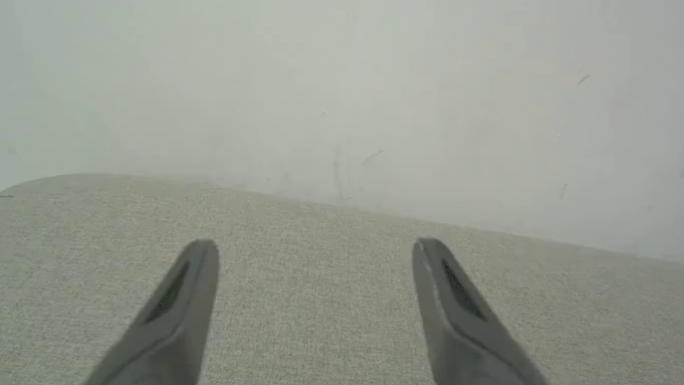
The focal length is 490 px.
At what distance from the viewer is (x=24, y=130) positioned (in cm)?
59.3

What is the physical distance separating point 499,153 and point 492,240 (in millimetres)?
171

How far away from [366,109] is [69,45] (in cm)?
33.4

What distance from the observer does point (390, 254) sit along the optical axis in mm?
373

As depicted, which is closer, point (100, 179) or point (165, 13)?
point (100, 179)

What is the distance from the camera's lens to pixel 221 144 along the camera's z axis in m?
0.584

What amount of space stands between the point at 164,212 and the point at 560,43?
41.7cm

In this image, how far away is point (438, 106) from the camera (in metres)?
0.545

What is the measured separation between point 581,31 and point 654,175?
19.6 cm

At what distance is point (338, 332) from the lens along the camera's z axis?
282mm

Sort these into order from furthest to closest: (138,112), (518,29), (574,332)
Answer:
(138,112)
(518,29)
(574,332)

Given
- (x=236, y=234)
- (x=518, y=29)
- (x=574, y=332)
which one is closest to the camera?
(x=574, y=332)

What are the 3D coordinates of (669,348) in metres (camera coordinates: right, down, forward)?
(0.211, 0.100, 0.311)

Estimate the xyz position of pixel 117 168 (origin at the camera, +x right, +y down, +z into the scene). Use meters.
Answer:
(-0.279, -0.030, 0.609)

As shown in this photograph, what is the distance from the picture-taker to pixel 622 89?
0.525m

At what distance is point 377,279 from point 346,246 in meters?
0.048

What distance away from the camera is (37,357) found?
0.245 m

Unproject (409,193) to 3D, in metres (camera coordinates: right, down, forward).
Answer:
(0.081, 0.001, 0.597)

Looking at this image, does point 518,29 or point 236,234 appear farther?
point 518,29

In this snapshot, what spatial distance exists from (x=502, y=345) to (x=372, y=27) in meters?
0.476

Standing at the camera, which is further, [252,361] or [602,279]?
[602,279]

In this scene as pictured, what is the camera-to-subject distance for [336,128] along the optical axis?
0.565 m

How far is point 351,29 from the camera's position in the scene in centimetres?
51.6
